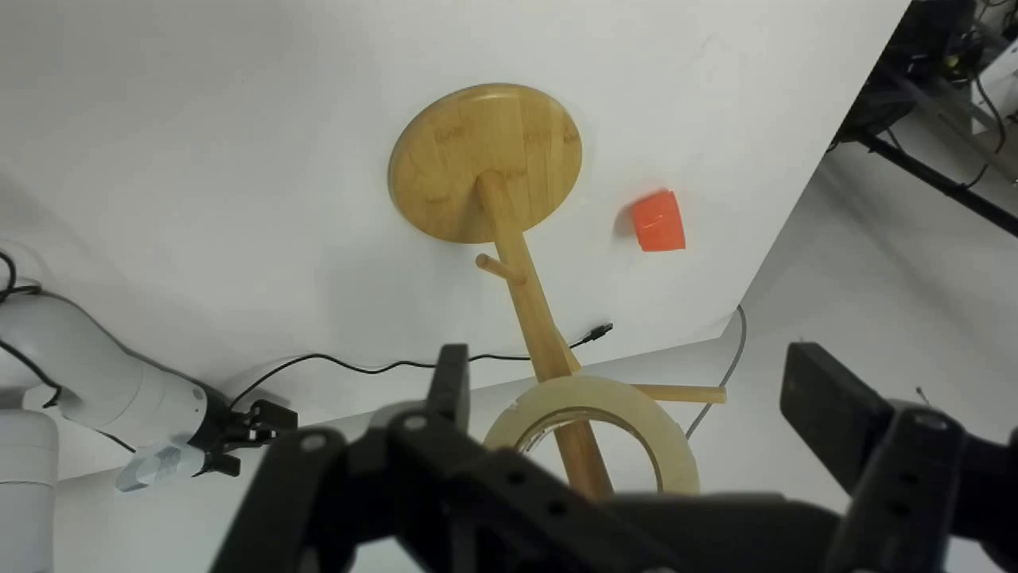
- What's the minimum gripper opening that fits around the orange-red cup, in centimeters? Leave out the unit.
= 4.6
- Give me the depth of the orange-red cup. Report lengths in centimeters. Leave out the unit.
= 56.0
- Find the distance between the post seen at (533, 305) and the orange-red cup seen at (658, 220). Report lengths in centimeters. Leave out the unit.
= 21.8
